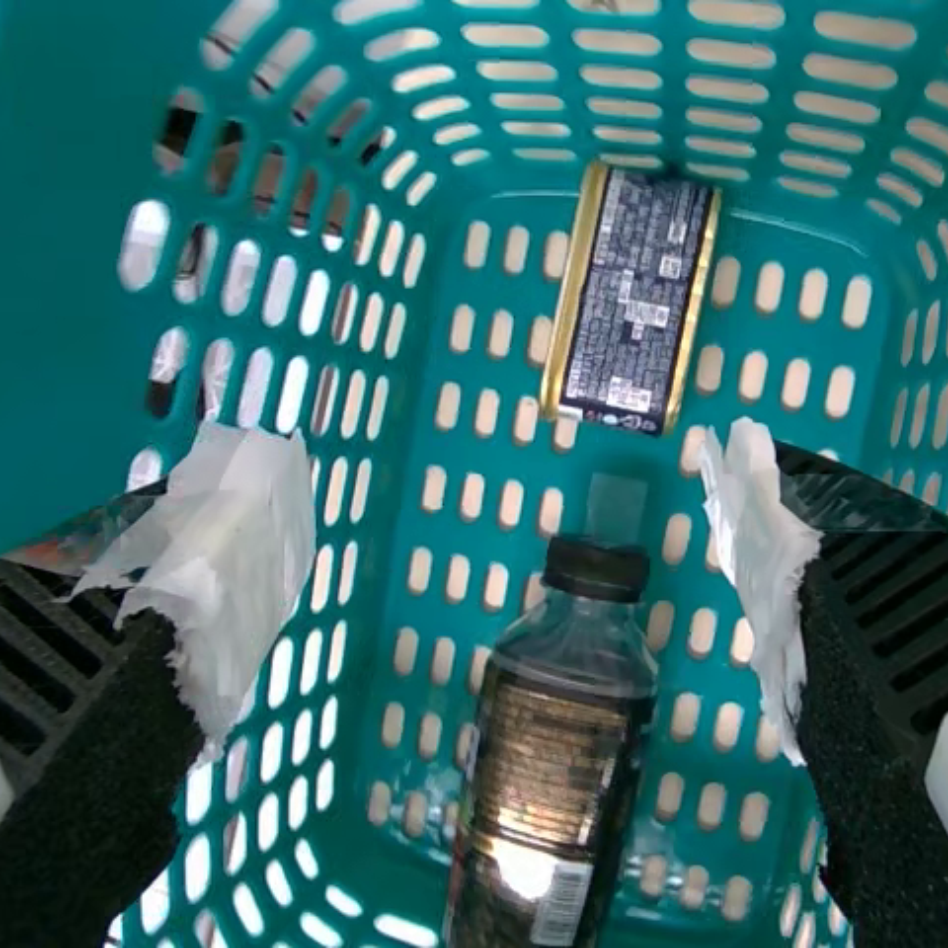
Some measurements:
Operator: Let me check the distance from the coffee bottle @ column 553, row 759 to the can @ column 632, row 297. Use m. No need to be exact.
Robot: About 0.16 m, straight-line.
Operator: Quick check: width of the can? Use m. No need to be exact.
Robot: I'd put it at 0.05 m.
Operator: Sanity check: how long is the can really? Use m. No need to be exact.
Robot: 0.09 m, roughly.
